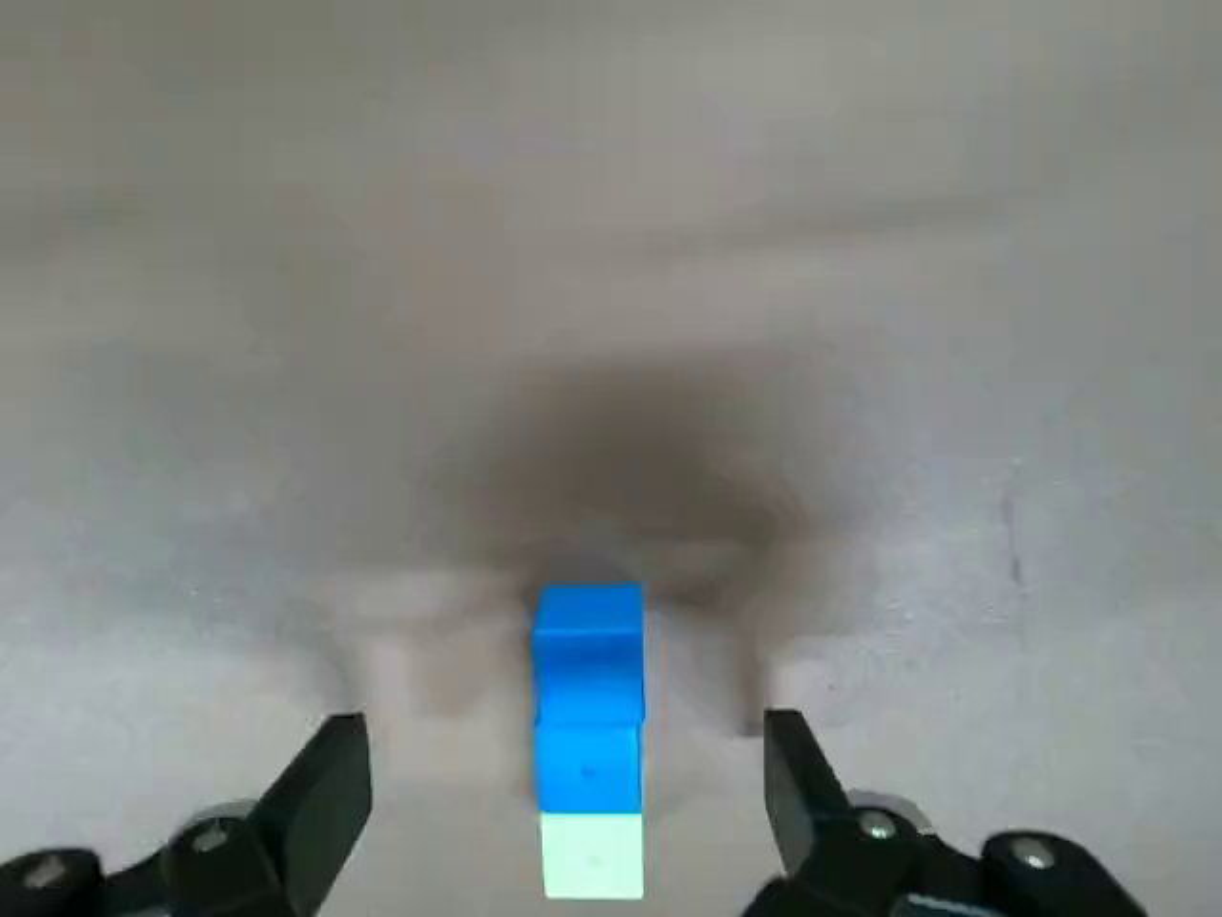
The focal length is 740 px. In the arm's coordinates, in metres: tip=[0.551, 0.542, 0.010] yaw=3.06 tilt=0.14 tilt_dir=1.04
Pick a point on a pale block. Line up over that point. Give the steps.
Pale block: at (590, 854)
Going straight down, the gripper lands at: (573, 720)
Error right in the picture ≈ 0.005 m
Error up in the picture ≈ -0.014 m
Picture right, in the arm's axes = (cos(yaw), sin(yaw)) = (cos(3.06), sin(3.06)) = (-0.997, 0.082)
Picture up, in the arm's axes = (-sin(yaw), cos(yaw)) = (-0.082, -0.997)
Move = error right × picture right + error up × picture up = 0.005 × (-0.997, 0.082) + (-0.014) × (-0.082, -0.997) = (-0.004, 0.014) m
New position = tip + move = (0.551, 0.542) + (-0.004, 0.014) = (0.547, 0.556) m
Length of the move = √((-0.004)² + 0.014²) = 0.015 m
Lined up already (within 0.02 m)? 0.015 < 0.02, so yes
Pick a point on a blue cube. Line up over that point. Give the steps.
Blue cube: at (590, 660)
Going straight down, the gripper lands at: (573, 720)
Error right in the picture ≈ 0.006 m
Error up in the picture ≈ 0.026 m
Picture right, in the arm's axes = (cos(yaw), sin(yaw)) = (cos(3.06), sin(3.06)) = (-0.997, 0.082)
Picture up, in the arm's axes = (-sin(yaw), cos(yaw)) = (-0.082, -0.997)
Move = error right × picture right + error up × picture up = 0.006 × (-0.997, 0.082) + 0.026 × (-0.082, -0.997) = (-0.008, -0.025) m
New position = tip + move = (0.551, 0.542) + (-0.008, -0.025) = (0.543, 0.517) m
Length of the move = √((-0.008)² + (-0.025)²) = 0.026 m
Lined up already (within 0.02 m)? 0.026 ≥ 0.02, so no
